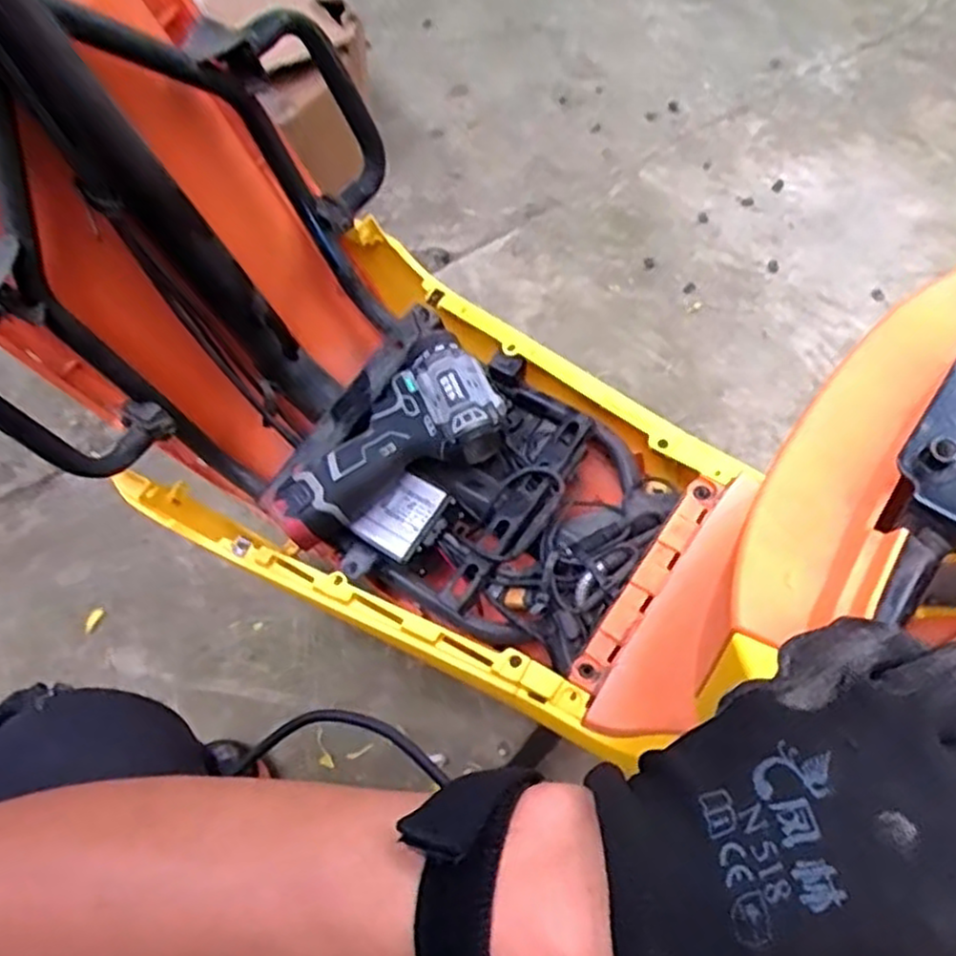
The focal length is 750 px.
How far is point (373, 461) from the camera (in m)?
0.579
